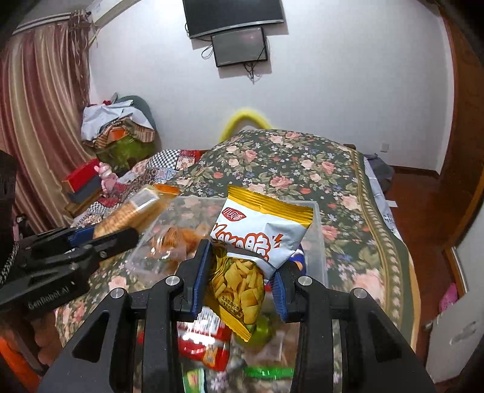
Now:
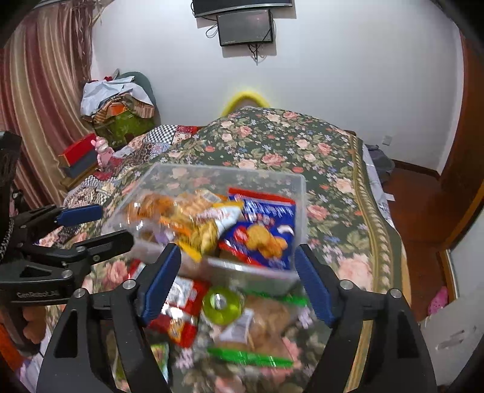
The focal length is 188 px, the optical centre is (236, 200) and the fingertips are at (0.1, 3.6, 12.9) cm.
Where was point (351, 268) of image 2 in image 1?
[365, 282]
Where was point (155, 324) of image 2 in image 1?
[190, 353]
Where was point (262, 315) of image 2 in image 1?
[294, 334]
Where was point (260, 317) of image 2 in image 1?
[292, 336]
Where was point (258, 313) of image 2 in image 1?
[290, 333]
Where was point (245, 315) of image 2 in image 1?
[277, 336]
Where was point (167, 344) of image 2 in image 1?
[202, 369]
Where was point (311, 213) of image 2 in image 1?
[323, 233]
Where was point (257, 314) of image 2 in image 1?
[289, 334]
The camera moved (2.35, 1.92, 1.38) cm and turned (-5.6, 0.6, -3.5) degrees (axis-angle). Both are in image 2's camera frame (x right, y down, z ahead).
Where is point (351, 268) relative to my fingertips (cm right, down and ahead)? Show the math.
In image 1: (365, 282)
Lens distortion: too large to triangulate
Depth ≈ 20.1 cm
Right of the camera ≈ 15.0 cm
Down from the camera ≈ 8.9 cm
From the fingertips = (right, down, depth) - fingertips = (15.0, 8.9, 20.1) - (0.1, 3.6, 12.9) = (14.9, 5.3, 7.2) cm
Would the fingertips close on that exact spot? no
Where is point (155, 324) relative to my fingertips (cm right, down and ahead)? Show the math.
In image 1: (190, 353)
Lens distortion: too large to triangulate
Depth ≈ 16.6 cm
Right of the camera ≈ -9.3 cm
Down from the camera ≈ 14.3 cm
From the fingertips = (right, down, depth) - fingertips = (-9.3, 14.3, 16.6) - (0.1, 3.6, 12.9) = (-9.4, 10.7, 3.7) cm
Would the fingertips close on that exact spot? no
